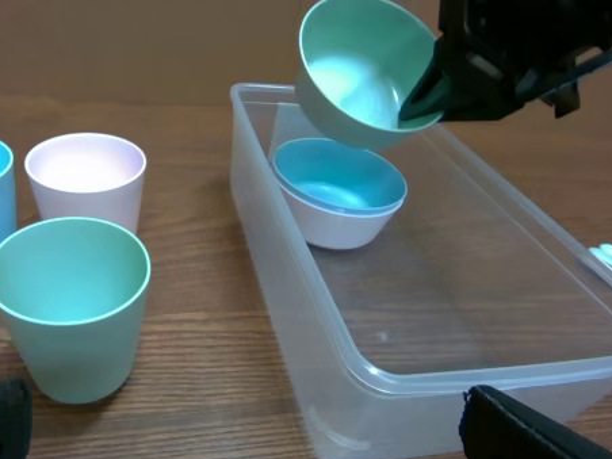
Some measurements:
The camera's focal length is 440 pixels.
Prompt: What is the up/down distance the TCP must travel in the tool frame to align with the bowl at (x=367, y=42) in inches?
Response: Up by 2.5 inches

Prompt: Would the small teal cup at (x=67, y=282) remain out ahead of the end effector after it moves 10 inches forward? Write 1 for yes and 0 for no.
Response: 0

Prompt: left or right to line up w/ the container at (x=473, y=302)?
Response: Right

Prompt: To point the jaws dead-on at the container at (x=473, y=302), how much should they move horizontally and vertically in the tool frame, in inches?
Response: Right by 7.0 inches, down by 4.9 inches

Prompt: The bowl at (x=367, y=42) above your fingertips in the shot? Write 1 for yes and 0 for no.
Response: 1

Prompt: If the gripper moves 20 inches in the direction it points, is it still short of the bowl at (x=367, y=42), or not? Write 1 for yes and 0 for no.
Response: 0

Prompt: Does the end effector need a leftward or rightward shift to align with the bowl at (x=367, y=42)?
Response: Right

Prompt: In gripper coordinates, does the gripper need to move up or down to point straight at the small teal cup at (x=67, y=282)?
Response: Down

